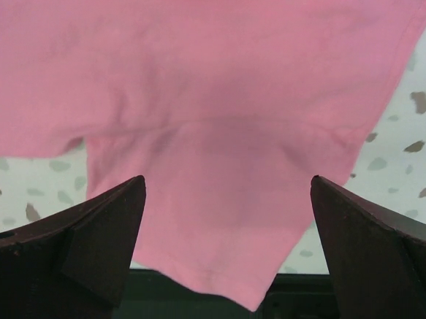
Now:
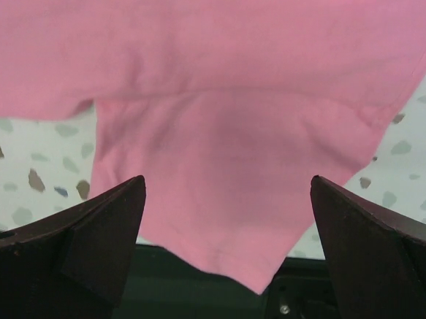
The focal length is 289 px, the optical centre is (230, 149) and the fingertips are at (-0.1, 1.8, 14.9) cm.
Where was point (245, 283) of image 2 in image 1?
[239, 301]
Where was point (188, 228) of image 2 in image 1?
[180, 251]
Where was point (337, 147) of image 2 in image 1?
[316, 167]
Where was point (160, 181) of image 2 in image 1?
[151, 209]
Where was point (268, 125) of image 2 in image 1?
[249, 151]
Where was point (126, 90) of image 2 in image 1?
[113, 127]
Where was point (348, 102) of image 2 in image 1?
[323, 125]
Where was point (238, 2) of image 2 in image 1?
[212, 41]
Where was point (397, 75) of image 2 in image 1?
[366, 97]
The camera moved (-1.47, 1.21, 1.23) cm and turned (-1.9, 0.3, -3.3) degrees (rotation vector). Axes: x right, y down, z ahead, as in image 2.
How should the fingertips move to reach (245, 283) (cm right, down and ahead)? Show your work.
In image 1: (239, 301)
Lens distortion: small
Corrected for the turn = (239, 301) rotated by (1.9, -0.3, 3.3) degrees = (229, 289)
Shift in x = 229 − 245 = -16 px
Pixels from centre = 229 − 230 = -1 px
Depth = (focal length × move right − pixels from centre × move ahead) ÷ shift = (289 × (-1.47) − (-1) × 1.23) ÷ (-16) = (-424.83 − (-1.23)) ÷ (-16) = -423.6 ÷ (-16) = 26.5 cm
Right of the camera = (x − centre x) × depth ÷ focal length = (245 − 230) × 26.5 ÷ 289 = 1.4 cm
Down from the camera = (y − centre y) × depth ÷ focal length = (283 − 149) × 26.5 ÷ 289 = 12.3 cm
From the fingertips = (right, down, depth) − fingertips = (1.4, 12.3, 26.5) − (-0.1, 1.8, 14.9) = (1.5, 10.5, 11.6) cm
If I closed now, would that point be between the fingertips? no
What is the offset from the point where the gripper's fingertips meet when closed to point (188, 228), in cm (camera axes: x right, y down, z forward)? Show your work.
In image 1: (180, 251)
Lens distortion: small
Corrected for the turn = (180, 251) rotated by (1.9, -0.3, 3.3) degrees = (174, 237)
Shift in x = 174 − 188 = -14 px
Pixels from centre = 174 − 230 = -56 px
Depth = (focal length × move right − pixels from centre × move ahead) ÷ shift = (289 × (-1.47) − (-56) × 1.23) ÷ (-14) = (-424.83 − (-68.88)) ÷ (-14) = -355.95 ÷ (-14) = 25.4 cm
Right of the camera = (x − centre x) × depth ÷ focal length = (188 − 230) × 25.4 ÷ 289 = -3.7 cm
Down from the camera = (y − centre y) × depth ÷ focal length = (228 − 149) × 25.4 ÷ 289 = 6.9 cm
From the fingertips = (right, down, depth) − fingertips = (-3.7, 6.9, 25.4) − (-0.1, 1.8, 14.9) = (-3.6, 5.1, 10.5) cm
If I closed now, would that point be between the fingertips? no
